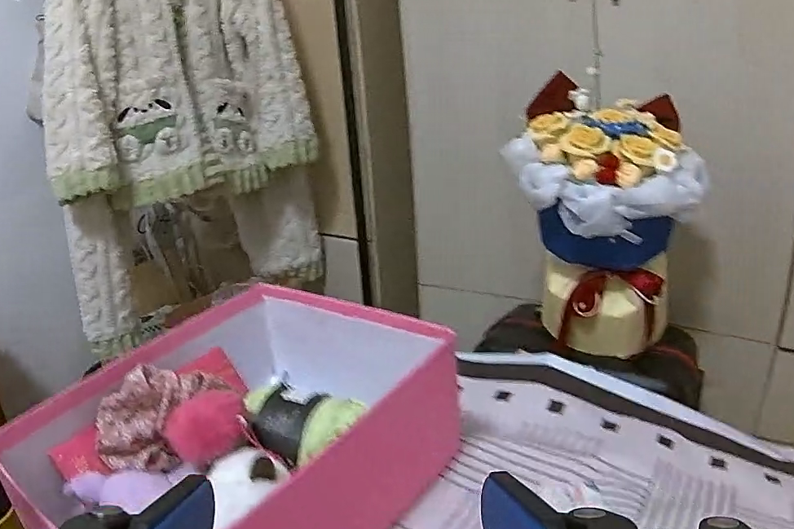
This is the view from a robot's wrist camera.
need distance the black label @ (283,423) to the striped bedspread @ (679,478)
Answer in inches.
around 12.6 inches
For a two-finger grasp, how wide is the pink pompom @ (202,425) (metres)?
around 0.058 metres
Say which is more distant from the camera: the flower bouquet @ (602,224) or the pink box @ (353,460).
the flower bouquet
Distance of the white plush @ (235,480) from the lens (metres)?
around 0.374 metres
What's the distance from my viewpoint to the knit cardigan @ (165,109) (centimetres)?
around 102.2 centimetres
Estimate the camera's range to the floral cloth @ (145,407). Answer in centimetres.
around 42.4 centimetres
